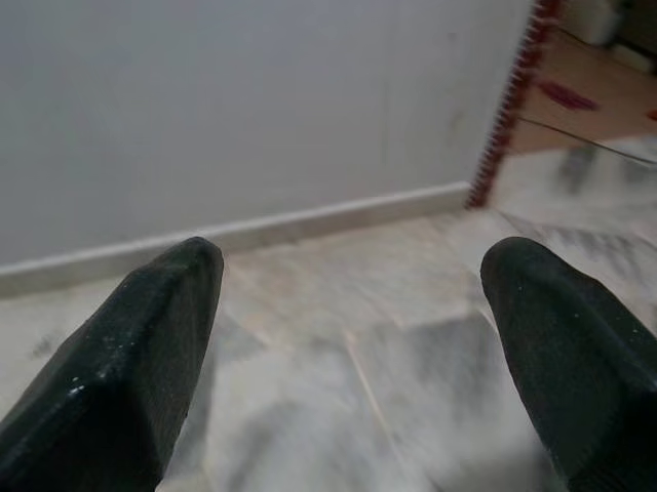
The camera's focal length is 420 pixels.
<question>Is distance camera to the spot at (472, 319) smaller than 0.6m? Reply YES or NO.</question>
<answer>NO.</answer>
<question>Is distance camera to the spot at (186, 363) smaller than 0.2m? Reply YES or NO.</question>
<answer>YES.</answer>
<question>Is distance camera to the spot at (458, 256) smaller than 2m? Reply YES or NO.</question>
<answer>YES.</answer>
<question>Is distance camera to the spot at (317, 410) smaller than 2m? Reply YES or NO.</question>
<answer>YES.</answer>
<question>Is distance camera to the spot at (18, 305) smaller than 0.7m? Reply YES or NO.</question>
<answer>NO.</answer>
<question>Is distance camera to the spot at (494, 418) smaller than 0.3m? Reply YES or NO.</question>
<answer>NO.</answer>
